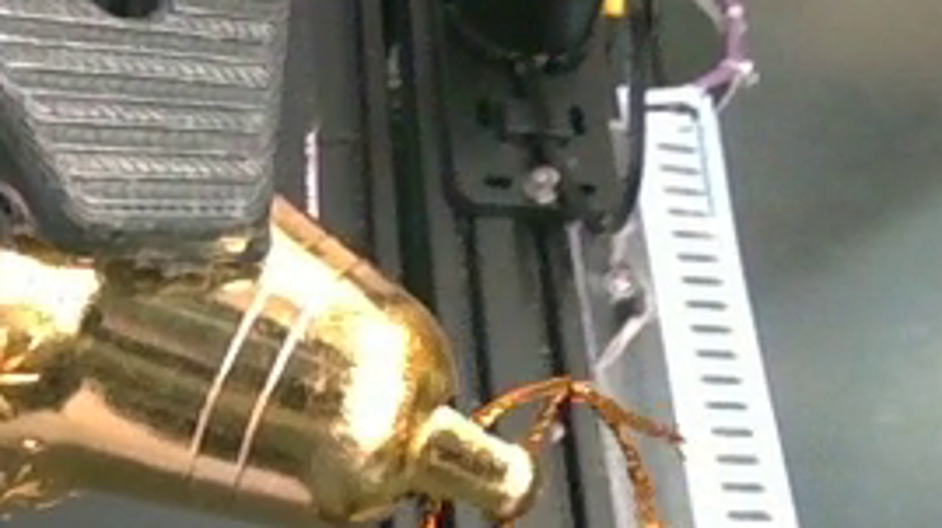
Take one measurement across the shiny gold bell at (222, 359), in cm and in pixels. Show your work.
Actual size ~ 1.8 cm
Endpoints: (222, 243), (222, 515)
Size in pixels = 515 - 243 = 272 px
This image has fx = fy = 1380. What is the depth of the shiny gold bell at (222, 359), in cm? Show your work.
Depth = focal length * actual size / size in pixels = 1380 * 1.8 / 272 = 9.1 cm
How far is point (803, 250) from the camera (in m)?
0.570
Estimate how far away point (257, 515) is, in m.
0.089
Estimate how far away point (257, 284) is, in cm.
8.6
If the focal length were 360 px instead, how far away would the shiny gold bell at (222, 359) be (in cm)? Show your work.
Depth = focal length * actual size / size in pixels = 360 * 1.8 / 272 = 2.4 cm
